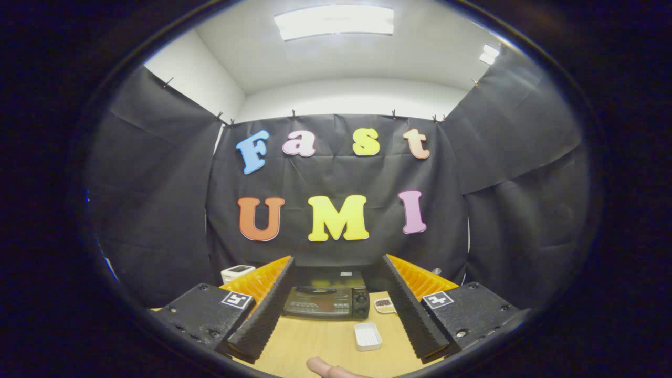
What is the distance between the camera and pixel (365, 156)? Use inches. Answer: Approximately 43.8 in.
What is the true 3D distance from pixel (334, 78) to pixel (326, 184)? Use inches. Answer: Approximately 71.1 in.
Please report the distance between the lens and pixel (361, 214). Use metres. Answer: Approximately 0.993 m.
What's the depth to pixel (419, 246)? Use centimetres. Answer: Approximately 91.4 cm.
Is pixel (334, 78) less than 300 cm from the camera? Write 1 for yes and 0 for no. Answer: 1
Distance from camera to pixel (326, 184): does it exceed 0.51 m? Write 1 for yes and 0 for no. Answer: 1
